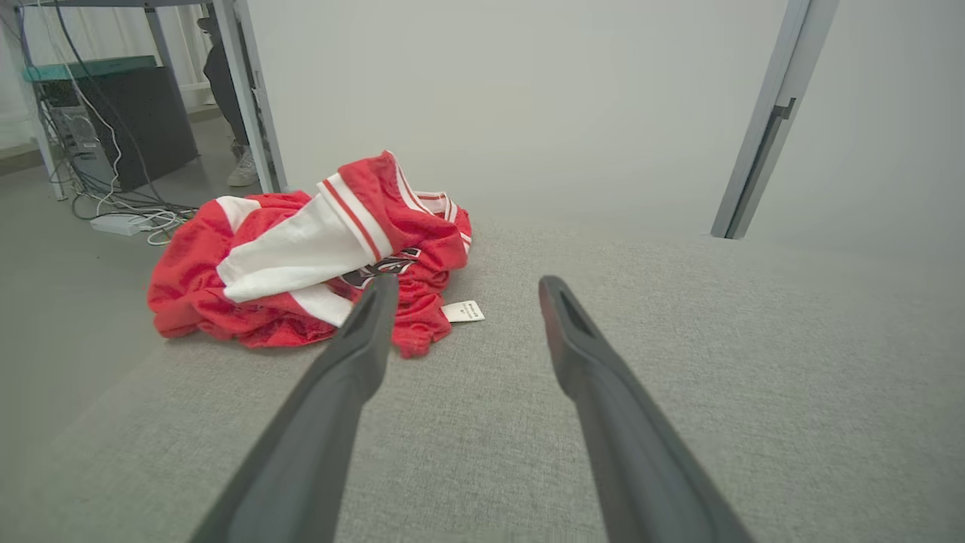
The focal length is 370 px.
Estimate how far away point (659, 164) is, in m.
0.693
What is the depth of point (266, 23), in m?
0.738
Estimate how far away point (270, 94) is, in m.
0.817
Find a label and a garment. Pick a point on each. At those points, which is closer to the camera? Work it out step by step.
Label: at (461, 311), depth ≈ 30.4 cm
Garment: at (269, 265), depth ≈ 25.8 cm
Depths: 25.8 < 30.4
Answer: garment
